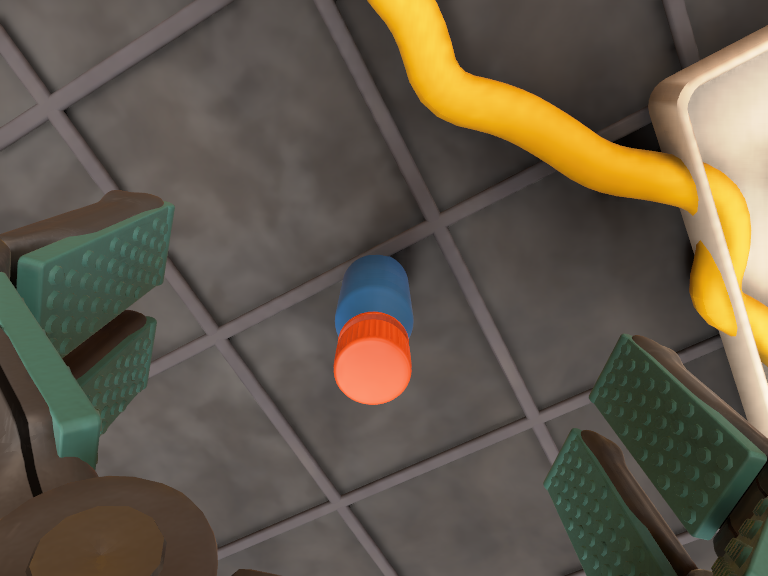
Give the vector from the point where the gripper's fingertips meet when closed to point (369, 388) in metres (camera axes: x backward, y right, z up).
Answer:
(-0.007, -0.003, -0.009)

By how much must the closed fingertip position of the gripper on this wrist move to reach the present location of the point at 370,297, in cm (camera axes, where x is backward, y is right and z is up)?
(-2.6, -0.3, 1.5)

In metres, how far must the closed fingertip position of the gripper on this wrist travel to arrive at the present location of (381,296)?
0.031

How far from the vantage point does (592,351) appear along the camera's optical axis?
20.9 cm

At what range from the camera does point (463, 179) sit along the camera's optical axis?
0.183 meters

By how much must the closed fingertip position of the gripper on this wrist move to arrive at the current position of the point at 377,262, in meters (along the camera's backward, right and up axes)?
(-0.052, -0.001, 0.028)

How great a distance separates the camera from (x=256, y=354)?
0.209 m

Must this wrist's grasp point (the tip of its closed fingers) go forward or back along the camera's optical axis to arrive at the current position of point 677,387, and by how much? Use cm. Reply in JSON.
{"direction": "back", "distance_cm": 2.5}

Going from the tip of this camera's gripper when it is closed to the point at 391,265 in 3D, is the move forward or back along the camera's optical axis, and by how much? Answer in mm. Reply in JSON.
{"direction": "forward", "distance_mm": 54}

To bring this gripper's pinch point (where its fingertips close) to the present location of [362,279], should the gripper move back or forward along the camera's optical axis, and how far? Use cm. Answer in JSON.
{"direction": "forward", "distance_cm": 3.7}

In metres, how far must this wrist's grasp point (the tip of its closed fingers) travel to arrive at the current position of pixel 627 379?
0.060

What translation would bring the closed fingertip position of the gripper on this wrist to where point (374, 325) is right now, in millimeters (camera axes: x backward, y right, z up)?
(-9, -2, 8)

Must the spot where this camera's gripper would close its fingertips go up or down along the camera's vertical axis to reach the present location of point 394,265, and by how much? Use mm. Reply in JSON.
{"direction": "up", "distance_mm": 27}

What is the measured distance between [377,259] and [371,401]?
63 millimetres

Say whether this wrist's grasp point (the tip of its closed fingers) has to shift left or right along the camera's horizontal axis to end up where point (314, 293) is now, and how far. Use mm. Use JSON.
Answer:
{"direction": "left", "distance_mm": 26}

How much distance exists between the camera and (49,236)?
7.8 cm

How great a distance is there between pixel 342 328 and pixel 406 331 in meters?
0.022

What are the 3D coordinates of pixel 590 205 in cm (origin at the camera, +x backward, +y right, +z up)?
(-18.7, 7.8, 3.1)

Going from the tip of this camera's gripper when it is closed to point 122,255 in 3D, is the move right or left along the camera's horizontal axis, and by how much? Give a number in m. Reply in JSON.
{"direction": "left", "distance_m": 0.049}
